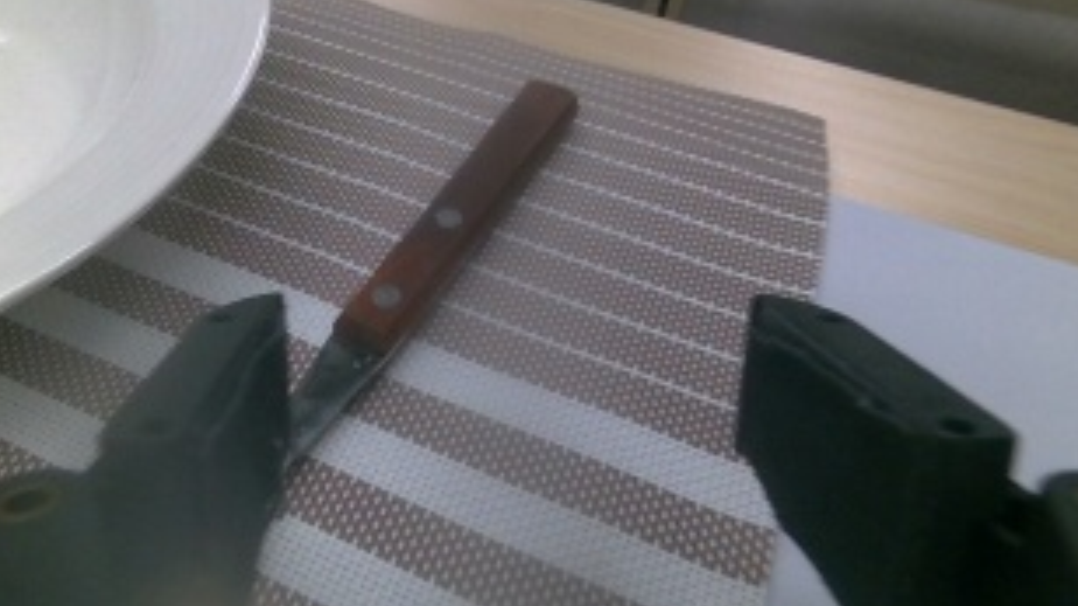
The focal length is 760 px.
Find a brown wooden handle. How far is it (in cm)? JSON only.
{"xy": [390, 306], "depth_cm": 15.4}
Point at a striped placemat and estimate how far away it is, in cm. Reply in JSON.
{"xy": [516, 555], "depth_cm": 13.1}
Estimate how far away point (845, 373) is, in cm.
8.0
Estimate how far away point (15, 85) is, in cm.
19.9
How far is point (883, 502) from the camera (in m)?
0.073
